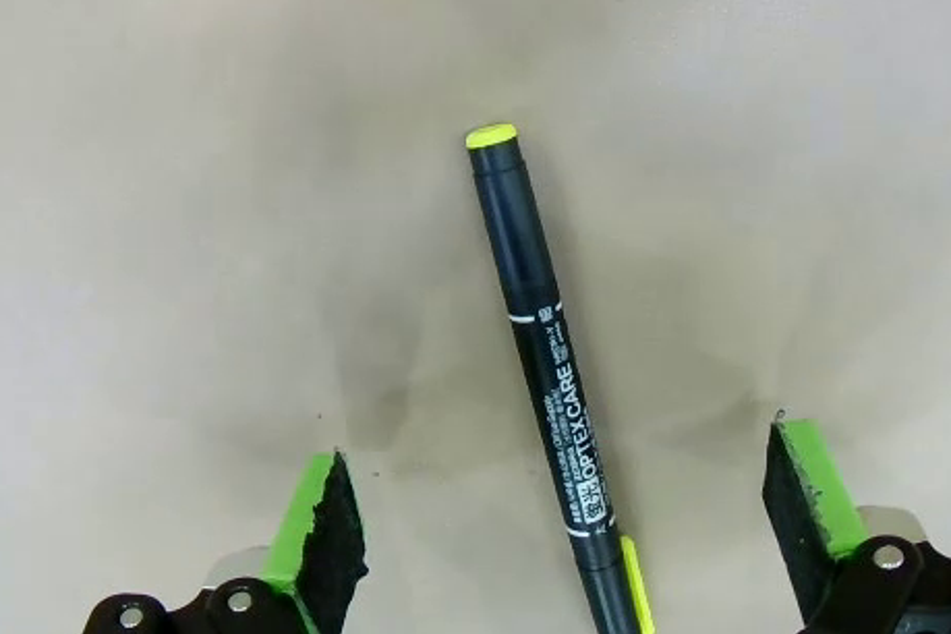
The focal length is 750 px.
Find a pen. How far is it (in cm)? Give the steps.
Pixel: (606, 556)
Edge pixels: (530, 401), (580, 387)
Span in the image = sqrt((580 - 530)^2 + (401 - 387)^2) = 52 px
Physical span ≈ 1.0 cm
Distance = focal length * physical span / span in the image = 750 * 1.0 / 52 = 14.4 cm
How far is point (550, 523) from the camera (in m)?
0.170
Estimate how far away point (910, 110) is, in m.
0.133
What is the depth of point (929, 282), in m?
0.145
